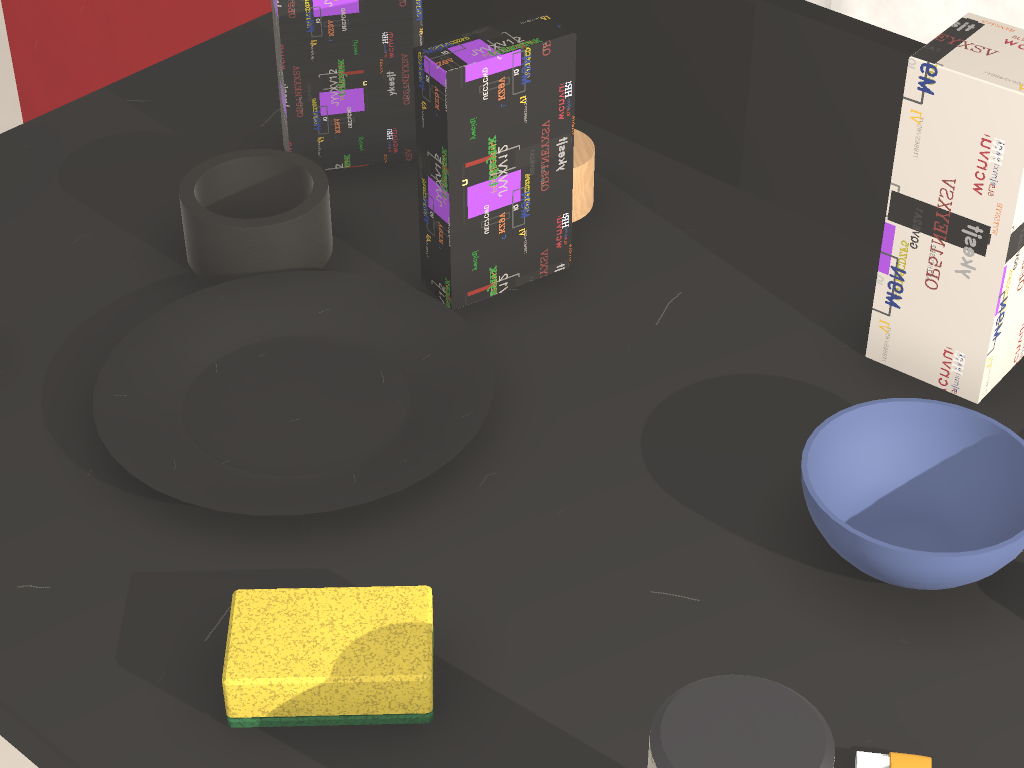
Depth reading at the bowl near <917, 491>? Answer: 101.7 centimeters
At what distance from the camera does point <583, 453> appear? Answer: 105.4 centimeters
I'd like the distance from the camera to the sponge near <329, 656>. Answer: 88.5 centimeters
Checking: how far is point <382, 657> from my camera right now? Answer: 88.4 centimeters
